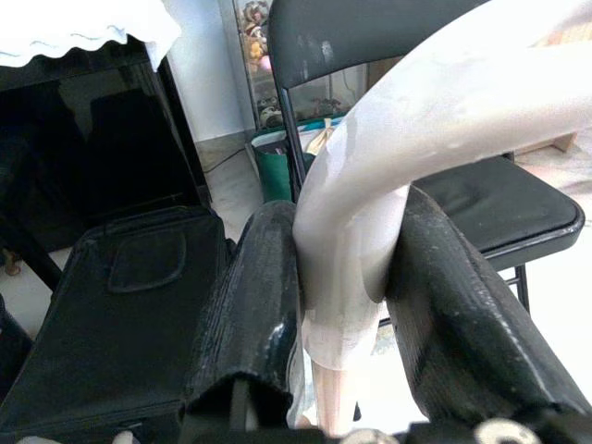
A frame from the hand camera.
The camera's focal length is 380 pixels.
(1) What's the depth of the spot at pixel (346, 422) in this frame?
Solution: 12.9 centimetres.
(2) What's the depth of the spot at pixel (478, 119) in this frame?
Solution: 6.7 centimetres.
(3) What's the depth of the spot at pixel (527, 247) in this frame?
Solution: 56.1 centimetres.
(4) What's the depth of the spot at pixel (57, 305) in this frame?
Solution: 78.3 centimetres.
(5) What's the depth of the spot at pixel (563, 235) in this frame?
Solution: 56.9 centimetres.
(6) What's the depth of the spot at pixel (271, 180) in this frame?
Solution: 106.6 centimetres.
